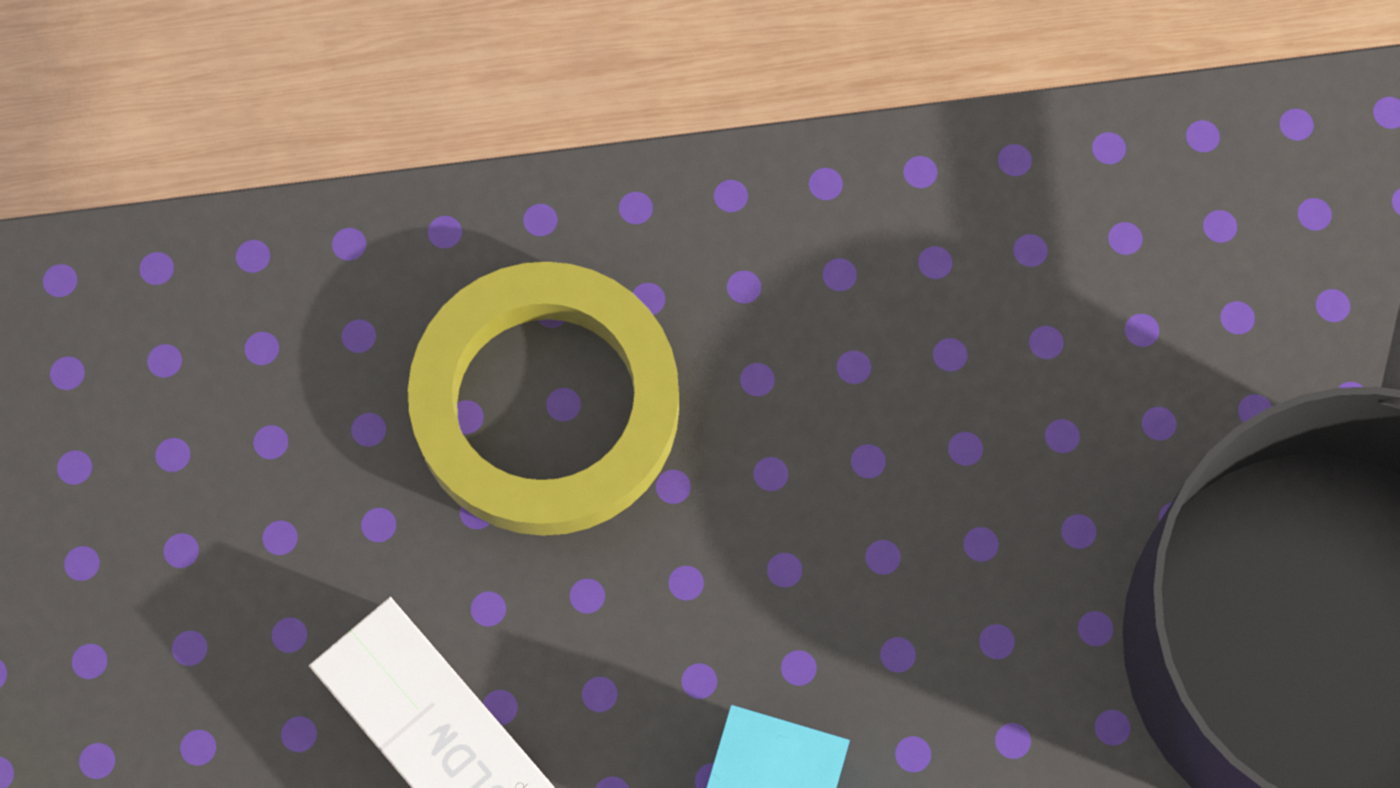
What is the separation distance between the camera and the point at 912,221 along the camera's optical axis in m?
1.17

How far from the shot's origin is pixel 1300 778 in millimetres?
1102

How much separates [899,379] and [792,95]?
98.3cm

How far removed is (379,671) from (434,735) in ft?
0.11

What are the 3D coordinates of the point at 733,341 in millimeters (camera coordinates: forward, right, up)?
(1153, 14, 22)

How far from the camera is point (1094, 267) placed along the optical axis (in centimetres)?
116.2

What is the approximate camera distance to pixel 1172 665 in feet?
3.35

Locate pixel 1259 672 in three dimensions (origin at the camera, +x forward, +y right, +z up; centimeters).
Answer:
(111.3, 23.1, -11.5)

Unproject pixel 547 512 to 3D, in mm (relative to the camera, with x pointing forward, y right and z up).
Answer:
(1109, -63, -49)

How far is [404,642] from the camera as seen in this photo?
108.2cm

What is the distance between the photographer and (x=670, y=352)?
1.13 meters

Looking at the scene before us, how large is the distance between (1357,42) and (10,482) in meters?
1.31

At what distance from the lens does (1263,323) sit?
1.16 metres

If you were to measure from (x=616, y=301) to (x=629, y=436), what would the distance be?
2.31 inches

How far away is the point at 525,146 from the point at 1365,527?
3.540ft

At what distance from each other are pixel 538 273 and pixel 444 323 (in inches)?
1.76

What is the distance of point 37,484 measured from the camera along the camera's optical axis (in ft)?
3.73

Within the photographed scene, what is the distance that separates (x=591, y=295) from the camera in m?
1.13
